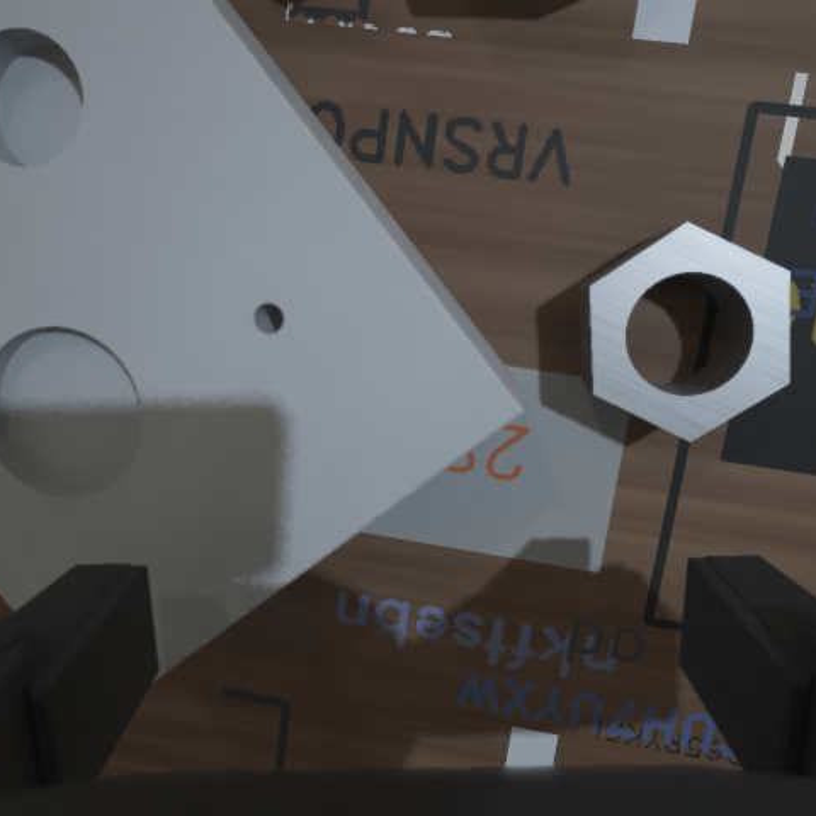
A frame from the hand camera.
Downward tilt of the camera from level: 78°
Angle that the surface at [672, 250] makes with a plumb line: 90°
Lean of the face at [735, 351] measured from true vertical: 0°
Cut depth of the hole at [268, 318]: 0.8 cm
